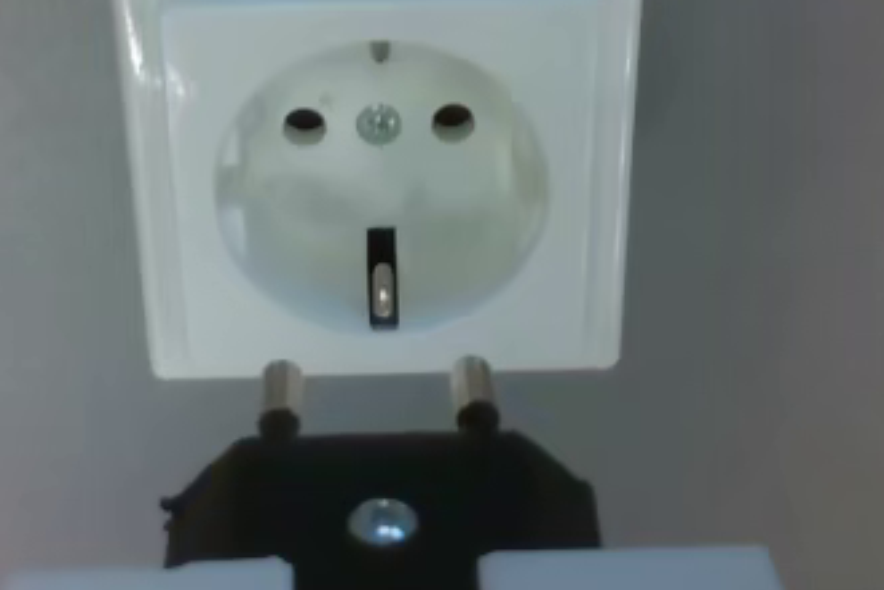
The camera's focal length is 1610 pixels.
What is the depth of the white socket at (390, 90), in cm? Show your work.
True size ≈ 5.9 cm
Endpoints: (127, 97), (634, 84)
Size in pixels = √((634 − 127)² + (97 − 84)²) = 507 px
Distance from the camera = focal length × true size / size in pixels = 1610 × 5.9 / 507 = 18.7 cm
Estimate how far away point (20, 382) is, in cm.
26.8
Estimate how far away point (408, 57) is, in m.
0.197
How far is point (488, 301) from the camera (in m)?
0.201
